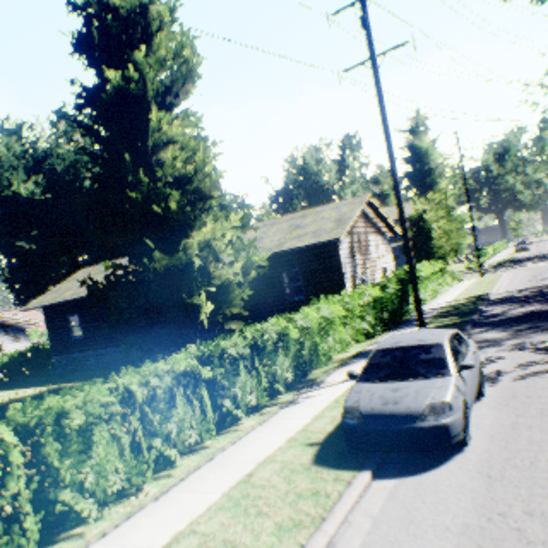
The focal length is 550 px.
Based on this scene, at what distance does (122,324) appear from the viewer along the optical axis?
25.0 meters

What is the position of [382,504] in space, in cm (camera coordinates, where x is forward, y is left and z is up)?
(743, -144, -314)

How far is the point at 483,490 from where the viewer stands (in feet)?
24.2

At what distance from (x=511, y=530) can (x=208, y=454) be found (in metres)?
6.19

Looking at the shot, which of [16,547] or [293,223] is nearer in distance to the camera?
[16,547]

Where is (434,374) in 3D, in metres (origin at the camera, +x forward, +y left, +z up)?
(9.66, -2.68, -1.75)

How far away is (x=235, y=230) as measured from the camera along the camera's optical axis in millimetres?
23663

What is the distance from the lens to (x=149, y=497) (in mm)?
8683

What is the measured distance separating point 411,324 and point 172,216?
11707 mm

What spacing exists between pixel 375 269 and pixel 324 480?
2389cm

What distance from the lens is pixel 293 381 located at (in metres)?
15.8

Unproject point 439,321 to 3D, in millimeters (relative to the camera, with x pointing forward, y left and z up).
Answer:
(24480, -6937, -2112)

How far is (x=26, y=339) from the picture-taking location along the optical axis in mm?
40174

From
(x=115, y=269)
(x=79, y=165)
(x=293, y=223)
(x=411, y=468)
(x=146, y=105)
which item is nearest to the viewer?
(x=411, y=468)

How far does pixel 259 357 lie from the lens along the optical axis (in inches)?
572

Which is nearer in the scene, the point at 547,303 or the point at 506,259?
the point at 547,303

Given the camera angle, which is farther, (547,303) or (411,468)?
(547,303)

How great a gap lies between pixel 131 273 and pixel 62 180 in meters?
24.5

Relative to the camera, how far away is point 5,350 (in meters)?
38.7

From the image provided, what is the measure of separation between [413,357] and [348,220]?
17.2 metres

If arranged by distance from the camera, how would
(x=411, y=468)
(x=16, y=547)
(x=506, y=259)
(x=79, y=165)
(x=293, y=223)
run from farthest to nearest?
(x=506, y=259)
(x=79, y=165)
(x=293, y=223)
(x=411, y=468)
(x=16, y=547)

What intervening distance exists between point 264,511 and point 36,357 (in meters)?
34.1

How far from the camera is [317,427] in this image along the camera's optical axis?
11246 mm
